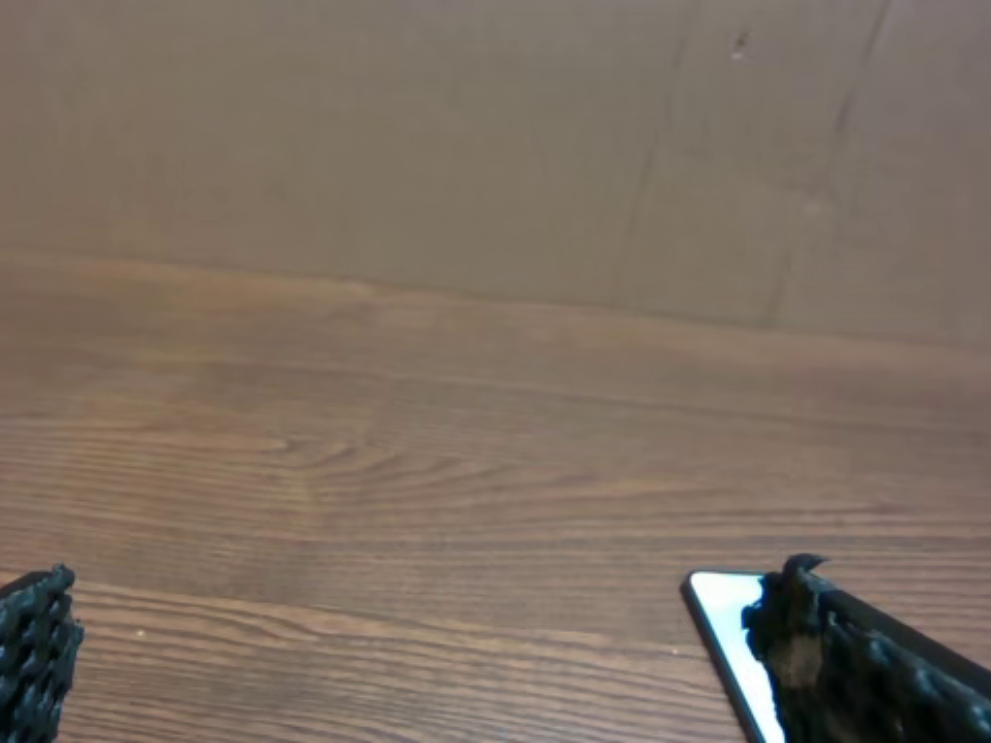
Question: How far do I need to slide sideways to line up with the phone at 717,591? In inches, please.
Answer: To line the gripper up with the phone at 717,591, it needs to move 6 inches right.

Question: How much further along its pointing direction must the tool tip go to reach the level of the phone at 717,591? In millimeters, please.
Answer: The forward offset of the phone at 717,591 from the gripper's fingertips along the approach axis is 170 millimeters.

